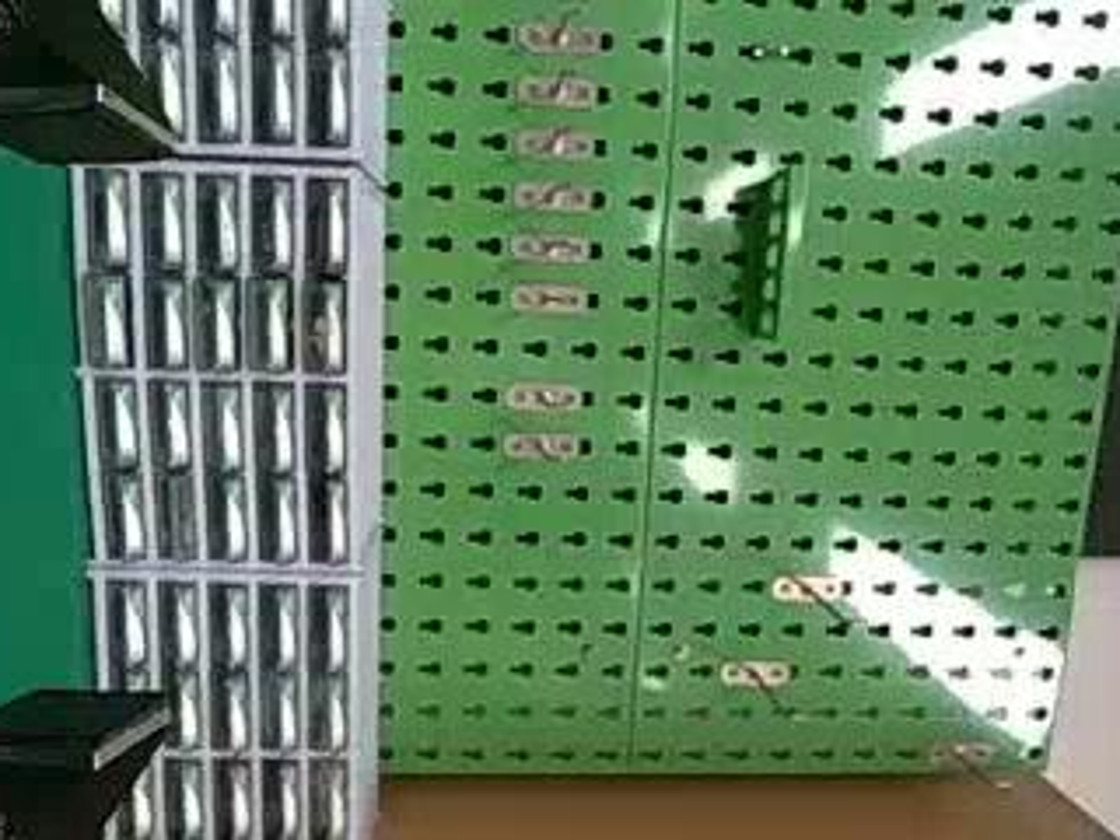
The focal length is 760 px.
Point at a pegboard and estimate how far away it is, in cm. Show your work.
Position in the image: (761, 208)
Edges: (390, 386), (1104, 386)
Apparent size = 1104 - 390 = 714 px
True size ≈ 75.9 cm
Distance from the camera = focal length × true size / apparent size = 760 × 75.9 / 714 = 80.8 cm
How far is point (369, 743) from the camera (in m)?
0.756
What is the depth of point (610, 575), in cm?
81.0
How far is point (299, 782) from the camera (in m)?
0.653
